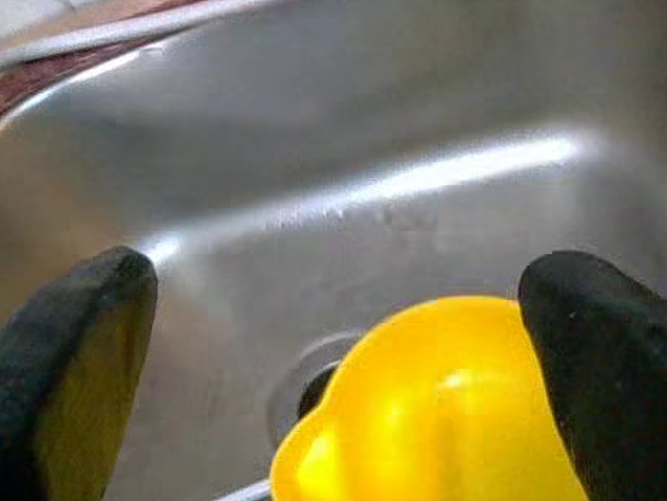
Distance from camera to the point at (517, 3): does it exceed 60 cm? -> Nope
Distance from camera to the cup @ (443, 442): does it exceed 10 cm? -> Yep
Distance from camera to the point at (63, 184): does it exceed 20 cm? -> Yep
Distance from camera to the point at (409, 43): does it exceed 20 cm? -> Yep
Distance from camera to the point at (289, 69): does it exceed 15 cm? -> Yep
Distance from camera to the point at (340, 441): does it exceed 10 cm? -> Yep
